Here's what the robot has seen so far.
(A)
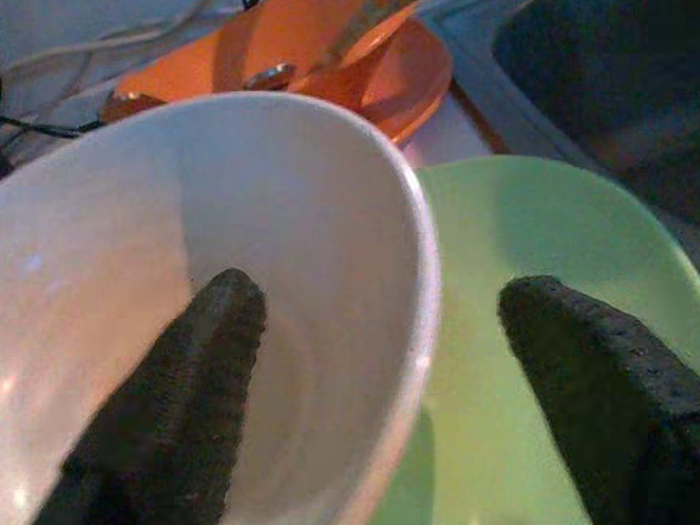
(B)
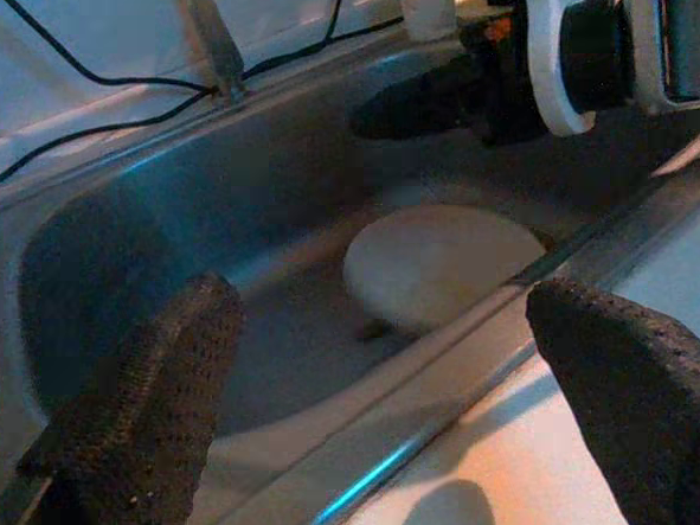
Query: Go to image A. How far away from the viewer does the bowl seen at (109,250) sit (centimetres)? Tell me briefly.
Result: Depth: 16.2 cm.
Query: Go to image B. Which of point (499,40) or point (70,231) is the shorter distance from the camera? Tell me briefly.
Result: point (499,40)
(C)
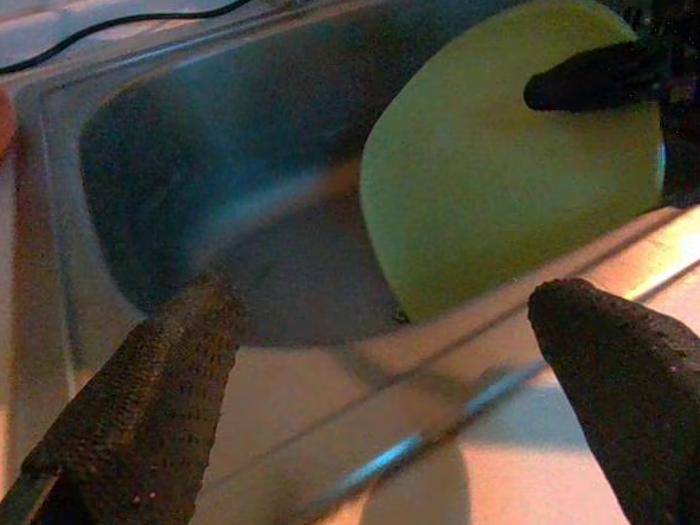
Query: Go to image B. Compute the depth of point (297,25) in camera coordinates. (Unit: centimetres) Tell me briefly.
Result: It's roughly 54.9 cm from the lens.
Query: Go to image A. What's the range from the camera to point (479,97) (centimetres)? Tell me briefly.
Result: Somewhere near 28.5 cm.
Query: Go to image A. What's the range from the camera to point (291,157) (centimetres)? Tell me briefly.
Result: The depth is 13.1 cm.
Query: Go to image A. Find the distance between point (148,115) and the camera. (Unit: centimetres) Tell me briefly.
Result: 14.4 cm.
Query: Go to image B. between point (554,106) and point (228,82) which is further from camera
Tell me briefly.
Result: Point (228,82), by depth.
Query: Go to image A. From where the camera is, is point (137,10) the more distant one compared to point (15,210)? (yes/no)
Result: Yes.
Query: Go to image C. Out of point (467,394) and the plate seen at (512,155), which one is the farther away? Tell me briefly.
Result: the plate seen at (512,155)
